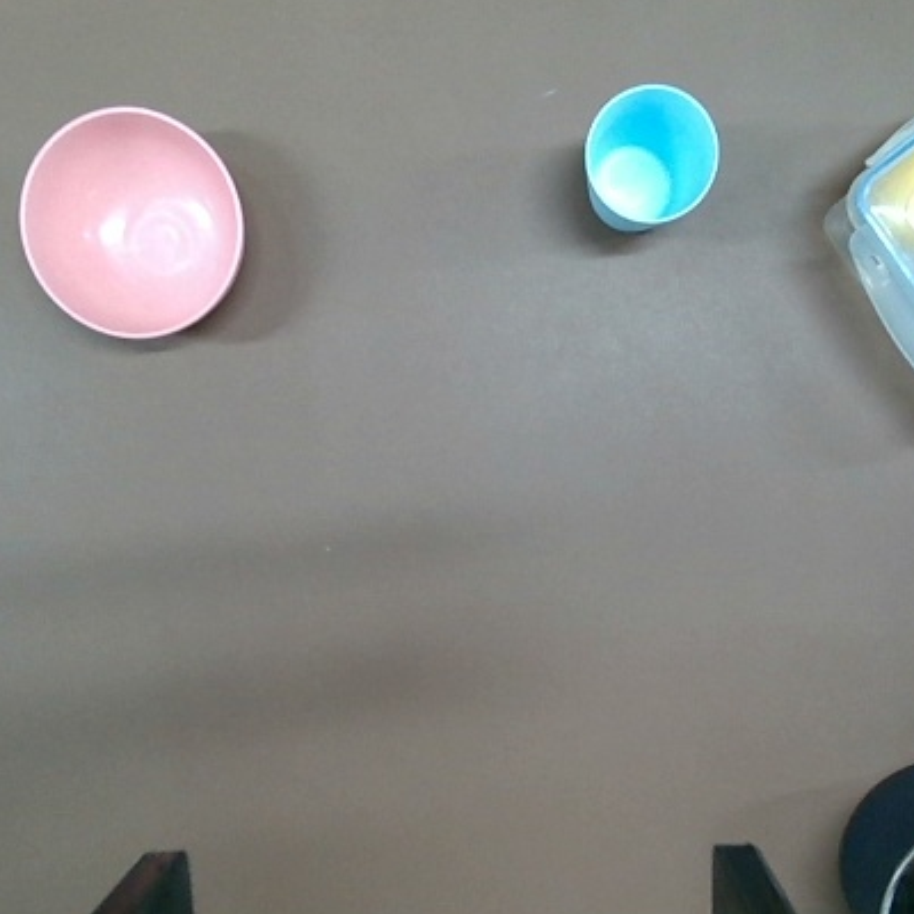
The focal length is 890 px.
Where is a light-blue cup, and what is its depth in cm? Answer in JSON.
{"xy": [654, 138], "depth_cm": 55.9}
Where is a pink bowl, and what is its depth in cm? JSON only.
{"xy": [131, 202], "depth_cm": 56.7}
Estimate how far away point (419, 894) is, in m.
0.655
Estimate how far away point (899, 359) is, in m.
0.600
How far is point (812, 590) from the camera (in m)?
0.623
